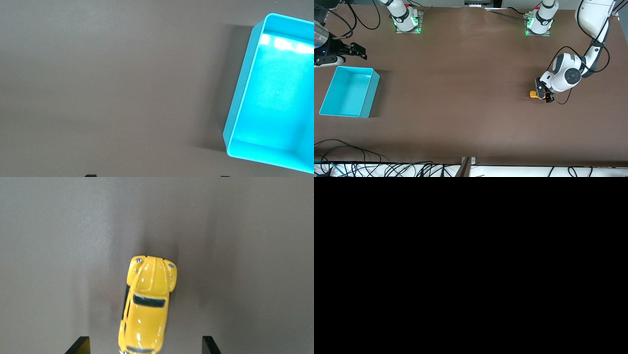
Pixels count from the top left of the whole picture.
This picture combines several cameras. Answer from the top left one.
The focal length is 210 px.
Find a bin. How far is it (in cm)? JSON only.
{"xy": [237, 109], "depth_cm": 44.2}
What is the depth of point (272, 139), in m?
0.58
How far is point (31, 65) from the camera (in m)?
0.55
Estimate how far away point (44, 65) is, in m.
0.55
